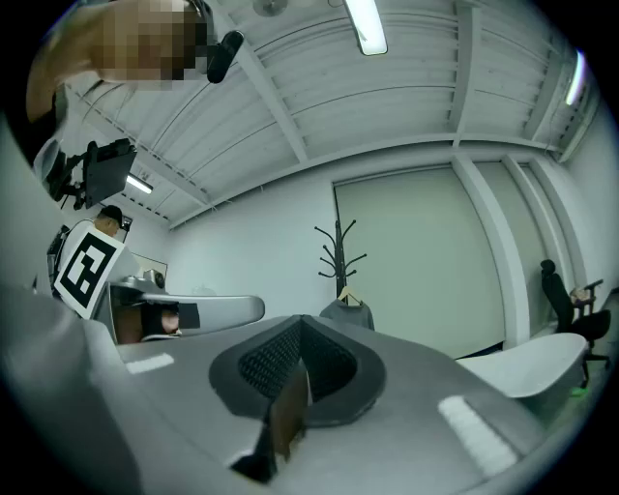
Pixel (434, 313) lies at roughly 97 centimetres from the camera.
The depth at pixel (250, 135) is 141 centimetres.
The distance of pixel (191, 168) from pixel (434, 313) is about 340 centimetres.
